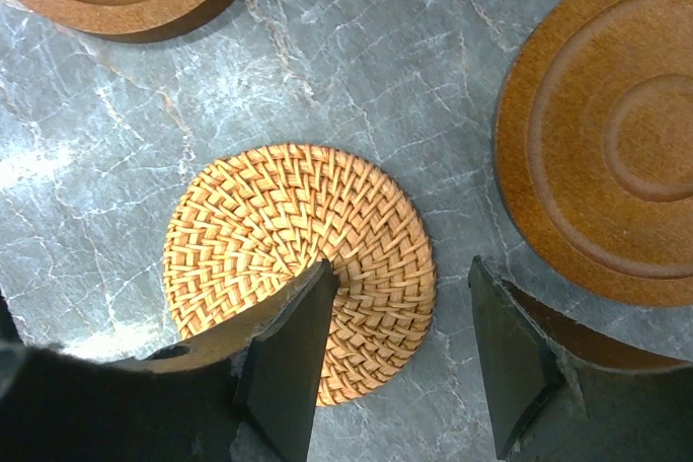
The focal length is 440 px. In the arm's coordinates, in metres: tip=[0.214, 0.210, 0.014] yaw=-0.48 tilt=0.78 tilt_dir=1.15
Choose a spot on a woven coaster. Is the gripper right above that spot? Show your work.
Woven coaster: pixel (286, 206)
Spot straight below the gripper: (401, 266)
Gap right in the image: about -0.041 m
Gap up in the image: about 0.022 m
Image right, in the arm's axes = (cos(yaw), sin(yaw)) = (cos(-0.48), sin(-0.48)) = (0.887, -0.462)
Image up, in the arm's axes = (-sin(yaw), cos(yaw)) = (0.462, 0.887)
Move = gap right * image right + gap up * image up = -0.041 * (0.887, -0.462) + 0.022 * (0.462, 0.887) = (-0.026, 0.038) m
Target = tip + move = (0.214, 0.210) + (-0.026, 0.038) = (0.188, 0.248) m
Distance to move = sqrt((-0.026)^2 + 0.038^2) = 0.046 m
Lined up (within 0.02 m)? 0.046 >= 0.02, so no
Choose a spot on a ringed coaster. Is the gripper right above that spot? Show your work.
Ringed coaster: pixel (665, 143)
Spot straight below the gripper: (401, 266)
Gap right in the image: about 0.087 m
Gap up in the image: about 0.043 m
Image right, in the arm's axes = (cos(yaw), sin(yaw)) = (cos(-0.48), sin(-0.48)) = (0.887, -0.462)
Image up, in the arm's axes = (-sin(yaw), cos(yaw)) = (0.462, 0.887)
Move = gap right * image right + gap up * image up = 0.087 * (0.887, -0.462) + 0.043 * (0.462, 0.887) = (0.097, -0.002) m
Target = tip + move = (0.214, 0.210) + (0.097, -0.002) = (0.311, 0.208) m
Distance to move = sqrt(0.097^2 + (-0.002)^2) = 0.097 m
Lined up (within 0.02 m)? 0.097 >= 0.02, so no
